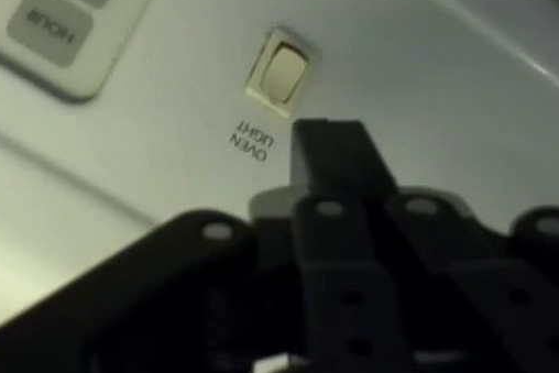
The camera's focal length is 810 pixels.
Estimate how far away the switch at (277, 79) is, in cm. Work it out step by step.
Real size ~ 2.1 cm
Opposite edges: (265, 105), (297, 39)
Apparent size = sqrt((297 - 265)**2 + (105 - 39)**2) = 73 px
Distance from the camera = focal length * real size / apparent size = 810 * 2.1 / 73 = 23.3 cm
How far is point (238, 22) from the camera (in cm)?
22.2
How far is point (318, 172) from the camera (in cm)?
14.4
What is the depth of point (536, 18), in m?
0.265
